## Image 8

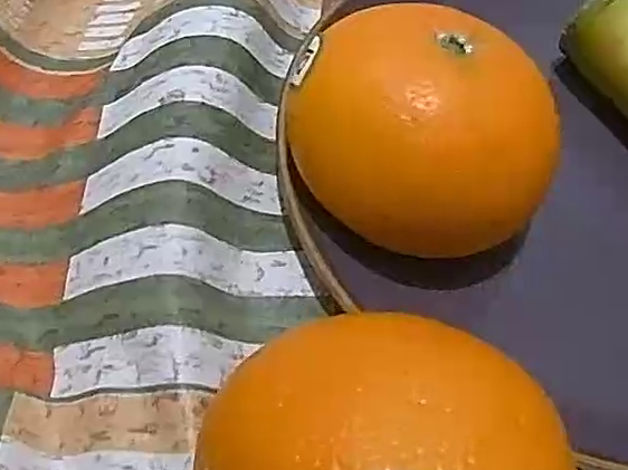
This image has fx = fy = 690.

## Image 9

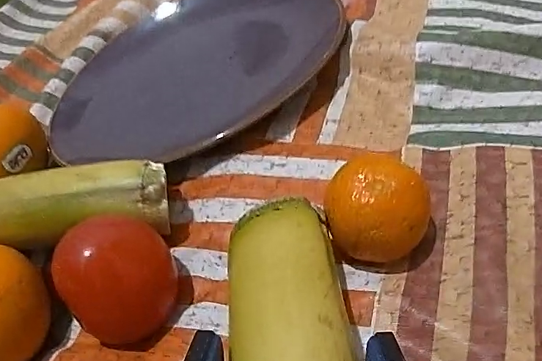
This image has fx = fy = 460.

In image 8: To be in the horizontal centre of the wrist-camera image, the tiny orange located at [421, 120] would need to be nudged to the left.
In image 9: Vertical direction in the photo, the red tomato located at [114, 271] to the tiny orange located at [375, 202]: up.
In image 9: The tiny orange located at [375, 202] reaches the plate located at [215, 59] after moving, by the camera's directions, 7.4 cm left, 9.9 cm up and 12.0 cm forward.
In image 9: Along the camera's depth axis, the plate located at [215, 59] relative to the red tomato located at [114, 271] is farther.
